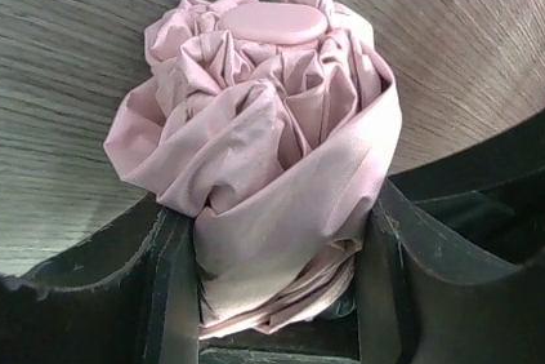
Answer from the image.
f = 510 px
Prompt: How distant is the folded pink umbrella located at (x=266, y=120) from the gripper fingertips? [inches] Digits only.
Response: 2.2

